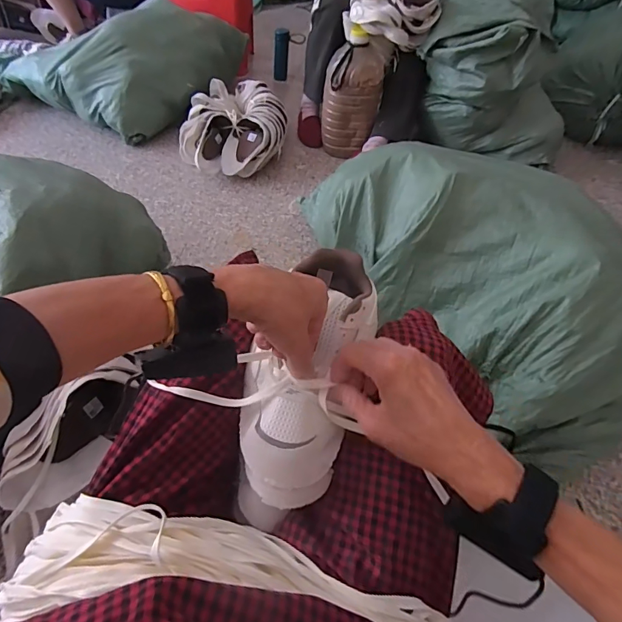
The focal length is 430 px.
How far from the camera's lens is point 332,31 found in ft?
4.282

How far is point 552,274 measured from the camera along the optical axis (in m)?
0.792

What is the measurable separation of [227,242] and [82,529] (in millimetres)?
895

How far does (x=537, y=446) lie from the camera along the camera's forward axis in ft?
2.606

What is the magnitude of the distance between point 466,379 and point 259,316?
269 millimetres

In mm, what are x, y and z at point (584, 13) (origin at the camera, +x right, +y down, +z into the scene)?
(1369, -1503, 2107)

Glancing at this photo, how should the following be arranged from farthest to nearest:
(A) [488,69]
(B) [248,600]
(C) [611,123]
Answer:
(C) [611,123]
(A) [488,69]
(B) [248,600]

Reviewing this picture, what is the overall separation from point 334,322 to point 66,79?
1.418 meters

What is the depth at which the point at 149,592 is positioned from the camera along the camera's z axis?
265 millimetres

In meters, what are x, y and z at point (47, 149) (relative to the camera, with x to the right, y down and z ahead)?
(-0.911, -0.559, 1.358)

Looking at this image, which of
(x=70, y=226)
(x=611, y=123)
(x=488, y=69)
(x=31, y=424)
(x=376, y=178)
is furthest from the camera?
(x=611, y=123)

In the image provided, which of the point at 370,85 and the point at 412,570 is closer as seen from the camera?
the point at 412,570

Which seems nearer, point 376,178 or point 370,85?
point 376,178

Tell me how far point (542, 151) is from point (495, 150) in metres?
0.143

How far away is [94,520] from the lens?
1.219ft

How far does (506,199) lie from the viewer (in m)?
0.852

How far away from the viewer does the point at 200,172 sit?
1.347m

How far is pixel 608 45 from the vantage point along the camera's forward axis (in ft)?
4.995

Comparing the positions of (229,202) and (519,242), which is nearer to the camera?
(519,242)

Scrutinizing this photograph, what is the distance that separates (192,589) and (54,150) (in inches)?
60.10

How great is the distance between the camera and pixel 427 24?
124.4 centimetres

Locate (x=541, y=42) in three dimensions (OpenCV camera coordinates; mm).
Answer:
(647, -760, 1180)

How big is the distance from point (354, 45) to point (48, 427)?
4.189ft
